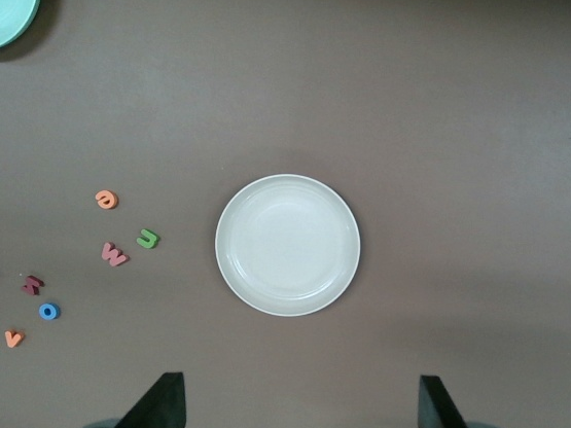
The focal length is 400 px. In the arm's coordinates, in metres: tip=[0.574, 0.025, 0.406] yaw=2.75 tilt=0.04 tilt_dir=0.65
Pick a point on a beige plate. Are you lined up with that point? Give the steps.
Beige plate: pixel (286, 245)
Where the gripper would land: (326, 240)
Offset right in the picture: about -0.057 m
Offset up in the picture: about -0.007 m
Picture right, in the arm's axes = (cos(yaw), sin(yaw)) = (cos(2.75), sin(2.75)) = (-0.924, 0.382)
Picture up, in the arm's axes = (-sin(yaw), cos(yaw)) = (-0.382, -0.924)
Move = offset right * picture right + offset up * picture up = -0.057 * (-0.924, 0.382) + (-0.007) * (-0.382, -0.924) = (0.055, -0.015) m
Goal = tip + move = (0.574, 0.025) + (0.055, -0.015) = (0.629, 0.010) m
Distance to move = sqrt(0.055^2 + (-0.015)^2) = 0.057 m
Lined up (within 0.02 m)? 0.057 >= 0.02, so no
